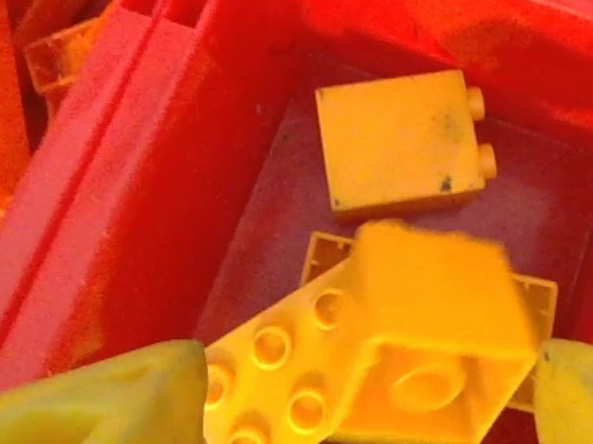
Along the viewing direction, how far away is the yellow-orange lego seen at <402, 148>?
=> 15.7 centimeters
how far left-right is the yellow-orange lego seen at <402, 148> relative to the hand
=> right: 0.7 centimeters
